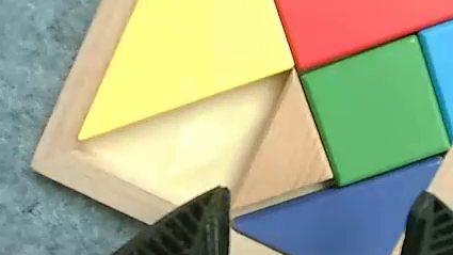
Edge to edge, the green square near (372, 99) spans 0.034 metres.
